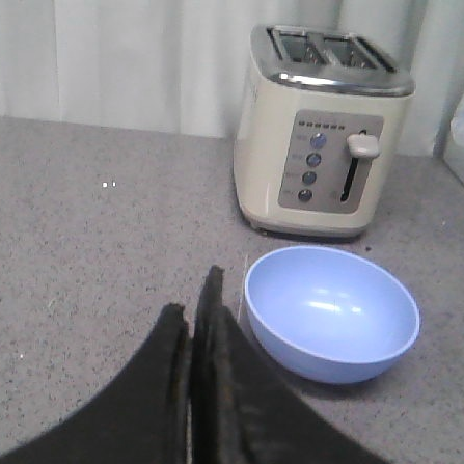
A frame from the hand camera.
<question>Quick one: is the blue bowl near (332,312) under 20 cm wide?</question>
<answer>yep</answer>
